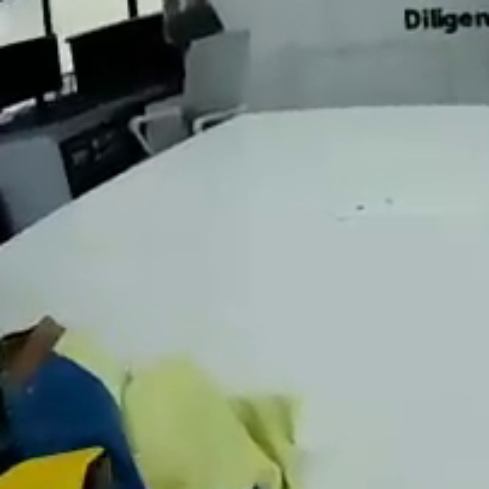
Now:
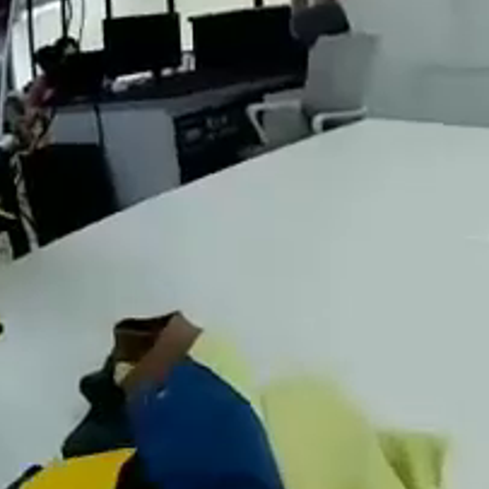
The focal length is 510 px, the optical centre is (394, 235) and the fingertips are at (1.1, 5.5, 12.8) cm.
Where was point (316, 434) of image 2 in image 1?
[171, 406]
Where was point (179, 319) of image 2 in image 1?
[48, 321]
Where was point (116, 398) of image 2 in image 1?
[2, 406]
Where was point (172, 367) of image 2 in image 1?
[38, 364]
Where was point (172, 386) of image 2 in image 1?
[38, 381]
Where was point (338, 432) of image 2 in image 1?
[191, 402]
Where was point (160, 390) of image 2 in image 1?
[28, 386]
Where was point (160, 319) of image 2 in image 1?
[34, 326]
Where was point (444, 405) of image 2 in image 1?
[309, 372]
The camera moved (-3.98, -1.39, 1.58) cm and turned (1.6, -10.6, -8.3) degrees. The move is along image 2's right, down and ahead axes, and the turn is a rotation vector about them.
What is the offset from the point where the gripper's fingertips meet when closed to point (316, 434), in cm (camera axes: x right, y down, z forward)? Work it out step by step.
Match in image 1: (171, 406)
Lens distortion: too large to triangulate
Depth: about 21.0 cm
Right of the camera: about -3.4 cm
Down from the camera: about 8.8 cm
From the fingertips = (right, down, depth) - fingertips = (-3.4, 8.8, 21.0) - (1.1, 5.5, 12.8) = (-4.5, 3.3, 8.2) cm
Between the fingers? no
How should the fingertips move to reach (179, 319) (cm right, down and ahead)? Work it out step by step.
Match in image 1: (48, 321)
Lens distortion: large, but it has little effect on this depth
Without the rotation = (48, 321) rotated by (-1.6, 10.6, 8.3) degrees = (162, 287)
Disparity in y = 287 - 319 = -32 px
Pixels from centre = 287 - 235 = 52 px
Depth = (focal length * move down - pixels from centre * move ahead) / disparity = (510 * (-1.39) - 52 * 1.58) / (-32) = (-708.9 - 82.16) / (-32) = -791.06 / (-32) = 24.7 cm
Right of the camera: about -11.3 cm
Down from the camera: about 4.4 cm
From the fingertips = (right, down, depth) - fingertips = (-11.3, 4.4, 24.7) - (1.1, 5.5, 12.8) = (-12.4, -1.1, 11.9) cm
Between the fingers? no
